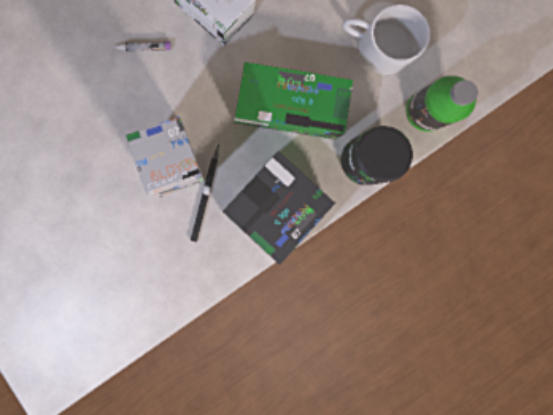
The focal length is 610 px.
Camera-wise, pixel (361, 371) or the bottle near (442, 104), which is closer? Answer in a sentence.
The bottle near (442, 104) is in front.
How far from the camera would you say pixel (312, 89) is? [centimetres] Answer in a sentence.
It's roughly 83.2 cm from the lens.
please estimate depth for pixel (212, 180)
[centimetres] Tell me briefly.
Somewhere near 88.1 cm.
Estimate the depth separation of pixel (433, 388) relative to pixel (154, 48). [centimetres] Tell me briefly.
102.1 cm farther.
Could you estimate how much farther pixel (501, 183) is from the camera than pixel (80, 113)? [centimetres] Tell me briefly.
Estimated 104.5 cm.
